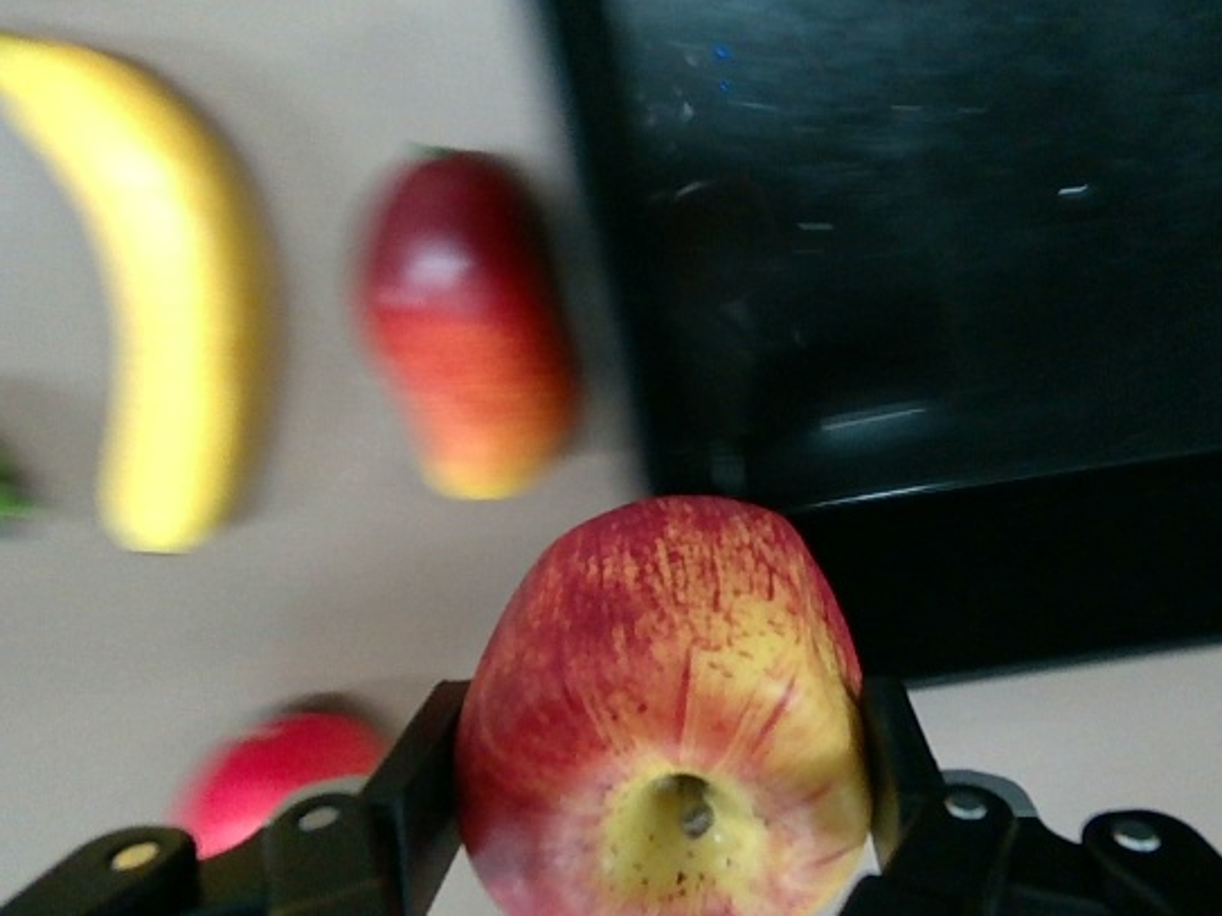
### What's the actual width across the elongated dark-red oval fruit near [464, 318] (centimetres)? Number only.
6.1

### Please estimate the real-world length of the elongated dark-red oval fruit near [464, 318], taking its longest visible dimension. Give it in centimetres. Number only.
11.2

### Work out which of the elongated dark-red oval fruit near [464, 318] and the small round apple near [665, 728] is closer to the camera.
small round apple

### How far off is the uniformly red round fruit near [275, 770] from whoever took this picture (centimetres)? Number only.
34.5

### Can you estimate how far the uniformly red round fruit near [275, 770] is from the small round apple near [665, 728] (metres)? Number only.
0.294

